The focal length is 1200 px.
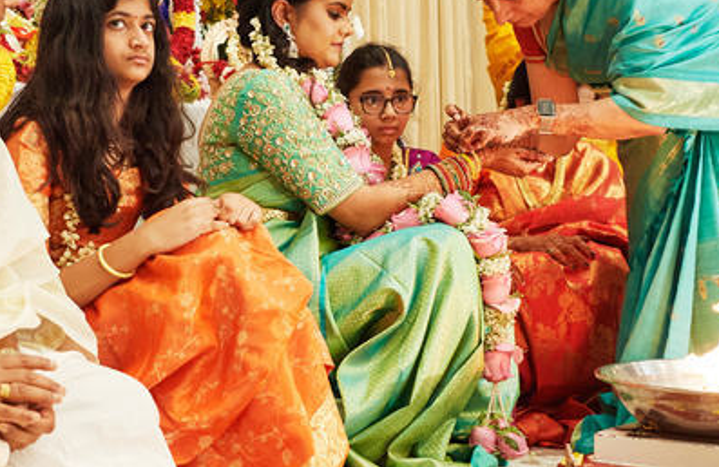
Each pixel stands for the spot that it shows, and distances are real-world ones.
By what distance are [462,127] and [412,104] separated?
728mm

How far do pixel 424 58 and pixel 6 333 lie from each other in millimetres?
4689

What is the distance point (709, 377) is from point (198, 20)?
241cm

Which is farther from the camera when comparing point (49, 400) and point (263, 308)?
point (263, 308)

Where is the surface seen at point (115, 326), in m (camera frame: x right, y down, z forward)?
(-0.57, 0.22, 2.76)

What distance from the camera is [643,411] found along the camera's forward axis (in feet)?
8.64

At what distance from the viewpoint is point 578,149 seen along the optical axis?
4569 millimetres

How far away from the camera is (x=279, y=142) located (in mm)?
3194

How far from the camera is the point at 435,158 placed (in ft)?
13.9

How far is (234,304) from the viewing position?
275 cm

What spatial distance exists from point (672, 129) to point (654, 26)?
314 mm

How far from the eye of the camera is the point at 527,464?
3.56m

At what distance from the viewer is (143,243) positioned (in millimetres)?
2773

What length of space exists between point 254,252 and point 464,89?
4.27 meters

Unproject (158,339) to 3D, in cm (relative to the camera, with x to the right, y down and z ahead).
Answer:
(-46, 24, 272)

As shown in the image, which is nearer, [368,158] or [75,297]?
[75,297]

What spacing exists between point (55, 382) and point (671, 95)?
211 centimetres

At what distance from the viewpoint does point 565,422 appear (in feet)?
13.1

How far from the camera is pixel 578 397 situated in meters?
4.11

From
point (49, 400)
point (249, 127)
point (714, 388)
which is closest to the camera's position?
point (49, 400)

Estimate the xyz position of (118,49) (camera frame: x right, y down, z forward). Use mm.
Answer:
(-626, -481, 3076)

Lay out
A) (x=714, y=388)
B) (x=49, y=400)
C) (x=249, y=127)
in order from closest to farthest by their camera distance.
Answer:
(x=49, y=400) < (x=714, y=388) < (x=249, y=127)
